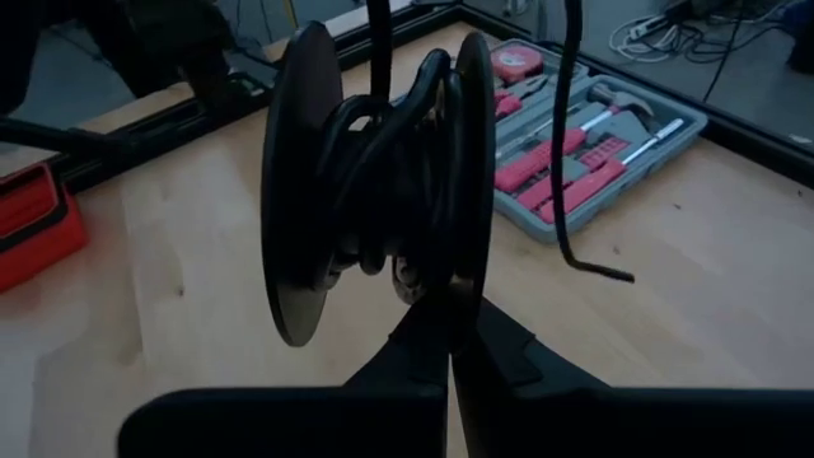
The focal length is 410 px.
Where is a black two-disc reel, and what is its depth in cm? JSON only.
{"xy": [379, 164], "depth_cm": 9.4}
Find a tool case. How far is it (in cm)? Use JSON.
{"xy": [620, 134], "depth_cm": 38.1}
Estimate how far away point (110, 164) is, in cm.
49.7
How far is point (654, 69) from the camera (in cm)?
182.2
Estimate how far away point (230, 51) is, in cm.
55.1
